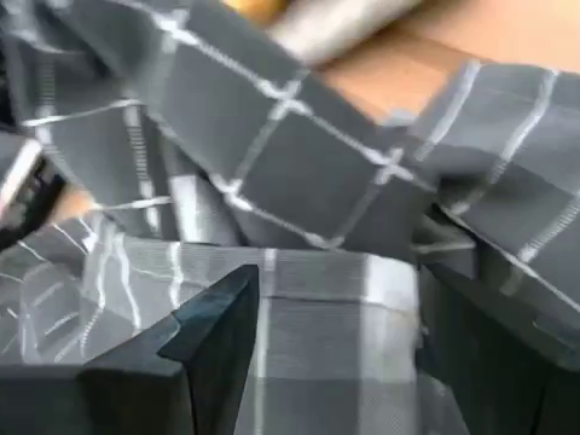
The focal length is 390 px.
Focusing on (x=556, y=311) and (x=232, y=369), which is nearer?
(x=232, y=369)

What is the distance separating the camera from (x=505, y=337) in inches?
2.66

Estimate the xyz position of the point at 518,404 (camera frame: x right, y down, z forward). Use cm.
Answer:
(3.9, 3.2, 6.5)

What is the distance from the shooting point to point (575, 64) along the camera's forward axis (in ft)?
0.530

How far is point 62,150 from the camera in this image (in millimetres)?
139

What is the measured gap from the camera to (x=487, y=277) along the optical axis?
130 mm

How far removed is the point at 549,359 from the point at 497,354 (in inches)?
0.52

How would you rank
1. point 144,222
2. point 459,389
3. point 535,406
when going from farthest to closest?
point 144,222 > point 459,389 > point 535,406

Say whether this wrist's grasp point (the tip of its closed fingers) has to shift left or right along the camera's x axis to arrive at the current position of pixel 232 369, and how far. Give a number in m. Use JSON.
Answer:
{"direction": "left", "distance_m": 0.026}

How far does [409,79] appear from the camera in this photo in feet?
0.693

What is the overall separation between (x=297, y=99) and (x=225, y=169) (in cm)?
3.0

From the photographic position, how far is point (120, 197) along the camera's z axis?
0.141m

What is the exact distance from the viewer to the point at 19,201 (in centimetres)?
44.9

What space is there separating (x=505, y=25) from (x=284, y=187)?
0.499ft

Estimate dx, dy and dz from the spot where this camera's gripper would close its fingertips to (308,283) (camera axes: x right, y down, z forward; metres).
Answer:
(-0.009, 0.000, 0.003)

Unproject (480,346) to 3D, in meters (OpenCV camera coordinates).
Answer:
(0.038, 0.026, 0.076)

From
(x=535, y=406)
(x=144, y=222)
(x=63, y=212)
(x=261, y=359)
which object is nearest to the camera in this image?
(x=535, y=406)

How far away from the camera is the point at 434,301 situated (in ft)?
0.312

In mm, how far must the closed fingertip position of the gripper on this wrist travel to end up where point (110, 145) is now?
93

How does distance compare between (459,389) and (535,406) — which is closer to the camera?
(535,406)

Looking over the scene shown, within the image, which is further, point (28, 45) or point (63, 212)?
point (63, 212)

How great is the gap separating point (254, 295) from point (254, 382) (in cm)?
3.3

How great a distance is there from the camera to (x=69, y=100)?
0.444ft

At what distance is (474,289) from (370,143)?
0.167 feet

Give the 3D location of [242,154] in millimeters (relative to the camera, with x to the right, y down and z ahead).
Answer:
(-14, -19, 118)

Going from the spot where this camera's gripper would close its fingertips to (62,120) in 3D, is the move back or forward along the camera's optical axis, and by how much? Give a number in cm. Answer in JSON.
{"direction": "forward", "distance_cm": 2.8}

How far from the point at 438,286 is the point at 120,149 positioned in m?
0.112
